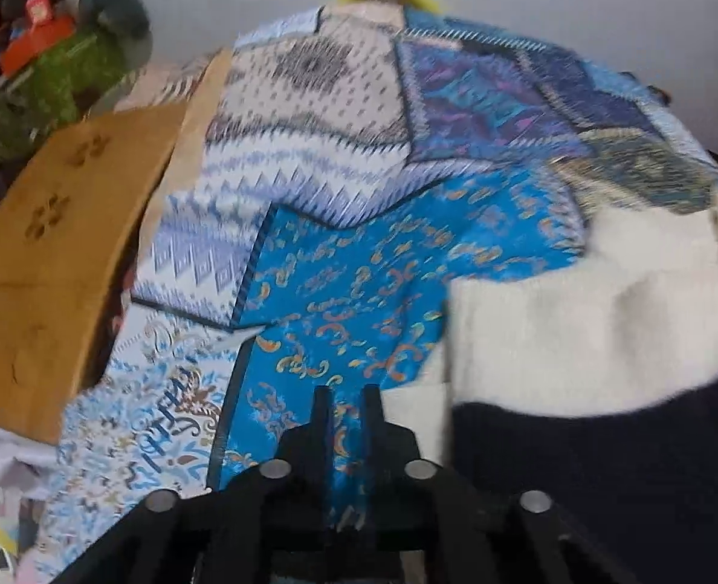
Operator: What is the Euclidean distance between point (266, 392) and point (71, 247), in centimetres? Just the number.
Robot: 31.1
Operator: I want to know how far point (573, 506) is from point (551, 202). (Unit: centimetres) Just the number.
Robot: 20.1
Operator: Estimate the camera's range to point (551, 202). (Unit: centimetres) Just the number.
Robot: 23.7
Operator: depth from camera for point (573, 506)
(Unit: centimetres) Just the number.
Robot: 11.1
Operator: which one is more distant point (215, 139) or point (266, 392)
Robot: point (215, 139)
Operator: I'm wondering how far point (395, 253) is from point (592, 134). (Unit: centimetres) Just the number.
Robot: 27.7
